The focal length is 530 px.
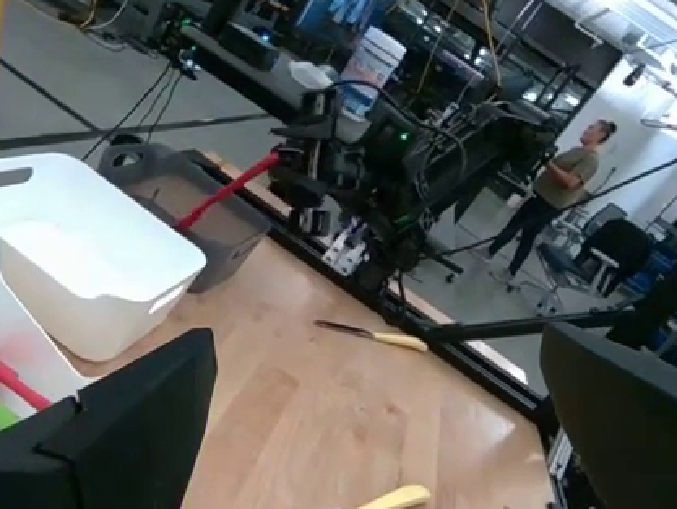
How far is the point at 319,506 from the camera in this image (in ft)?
1.488

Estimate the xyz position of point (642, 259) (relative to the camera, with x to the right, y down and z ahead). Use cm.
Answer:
(238.1, 3.8, 416.6)

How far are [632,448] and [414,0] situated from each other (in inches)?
192.28

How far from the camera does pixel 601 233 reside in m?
4.215

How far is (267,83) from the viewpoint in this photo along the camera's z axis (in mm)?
1151

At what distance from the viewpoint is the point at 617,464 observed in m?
0.084

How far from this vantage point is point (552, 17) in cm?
450.5

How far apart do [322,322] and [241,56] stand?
0.712 meters

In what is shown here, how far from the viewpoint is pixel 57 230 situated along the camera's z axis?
55.2cm

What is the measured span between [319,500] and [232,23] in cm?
100.5

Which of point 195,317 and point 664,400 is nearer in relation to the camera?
point 664,400

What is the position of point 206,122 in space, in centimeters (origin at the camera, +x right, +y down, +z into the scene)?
(-91.7, -91.4, 362.2)

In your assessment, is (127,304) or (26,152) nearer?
(127,304)

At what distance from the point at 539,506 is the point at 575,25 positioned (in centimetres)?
476.8

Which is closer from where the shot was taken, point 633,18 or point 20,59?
point 20,59

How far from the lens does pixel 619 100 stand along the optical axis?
451.1 centimetres

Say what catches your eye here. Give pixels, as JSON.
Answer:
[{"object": "person", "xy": [573, 158]}, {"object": "red utensil", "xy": [228, 189]}]

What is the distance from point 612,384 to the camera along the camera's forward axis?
0.277ft
